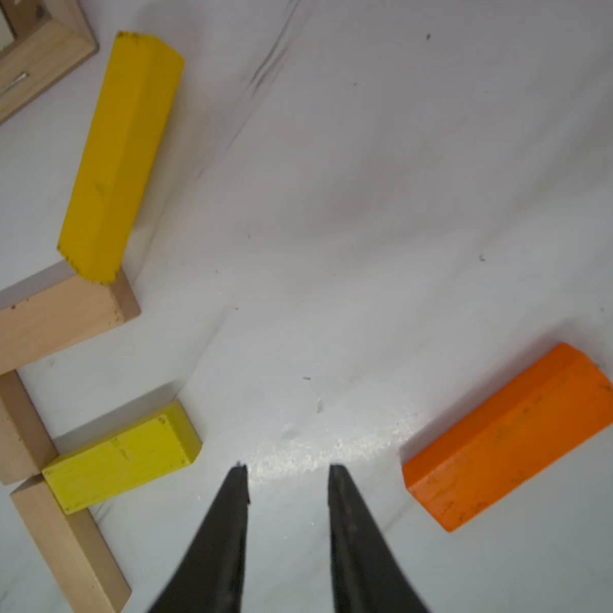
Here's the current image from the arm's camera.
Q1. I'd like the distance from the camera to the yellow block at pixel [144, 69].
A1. 0.13 m

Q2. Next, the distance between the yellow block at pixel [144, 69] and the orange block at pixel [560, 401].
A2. 0.20 m

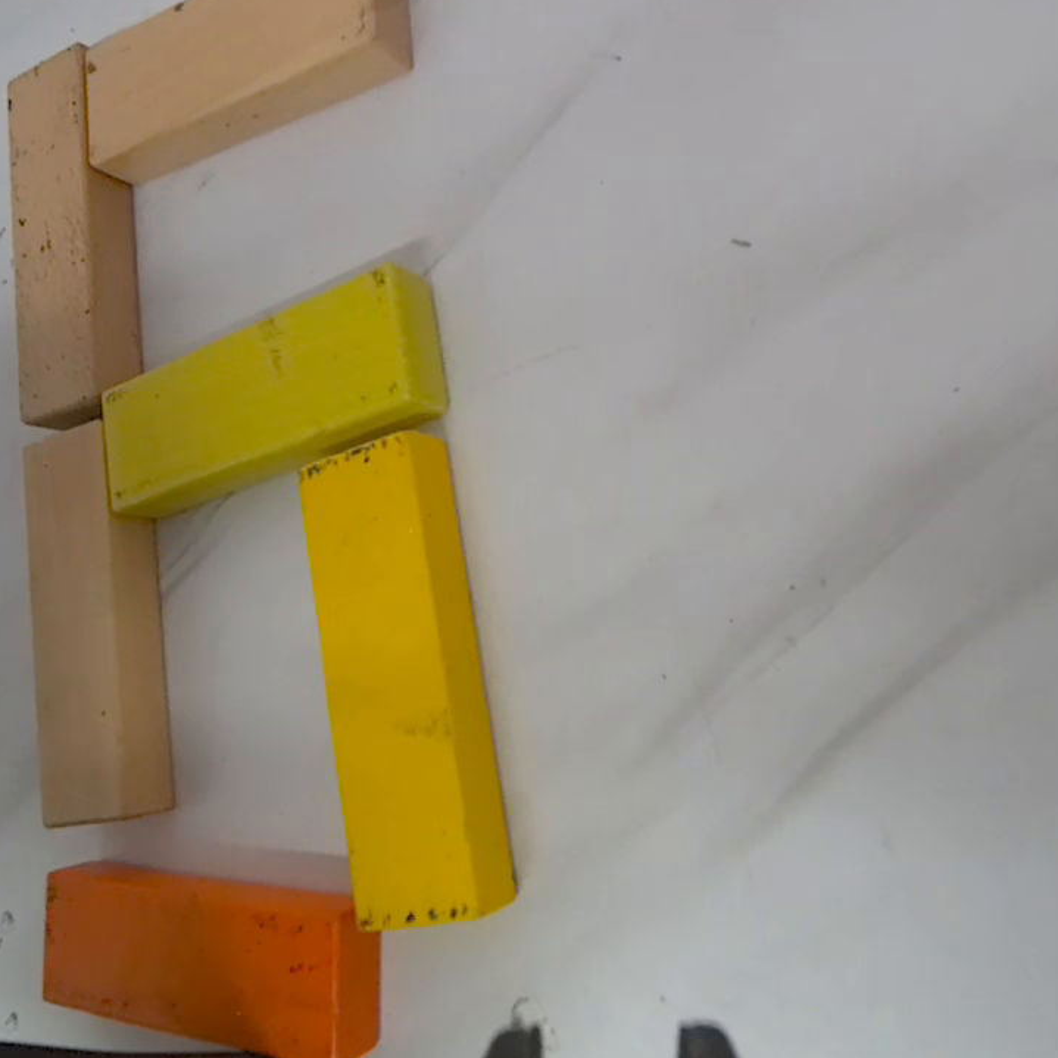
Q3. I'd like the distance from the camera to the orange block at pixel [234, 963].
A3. 0.21 m

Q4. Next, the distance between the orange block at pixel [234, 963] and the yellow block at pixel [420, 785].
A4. 0.06 m

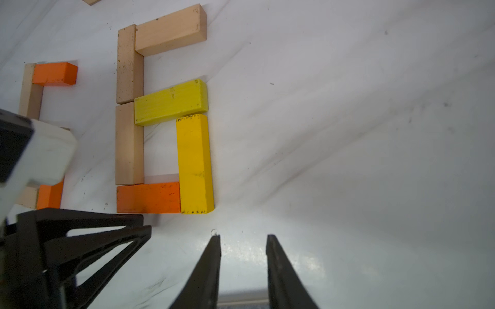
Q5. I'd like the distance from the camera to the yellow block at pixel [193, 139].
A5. 0.17 m

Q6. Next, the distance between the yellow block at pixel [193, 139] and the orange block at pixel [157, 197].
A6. 0.07 m

